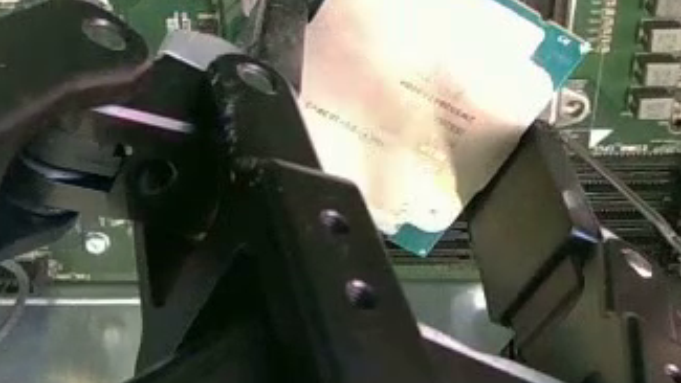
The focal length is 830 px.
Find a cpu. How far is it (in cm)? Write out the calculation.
Position in the image: (415, 88)
Edge pixels: (307, 33), (508, 154)
Size in the image = √((508 − 307)² + (154 − 33)²) = 235 px
Actual size ≈ 4.3 cm
Depth = focal length × actual size / size in the image = 830 × 4.3 / 235 = 15.2 cm
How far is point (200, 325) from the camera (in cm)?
9.5
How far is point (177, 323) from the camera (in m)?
0.098
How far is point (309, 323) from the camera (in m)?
0.073
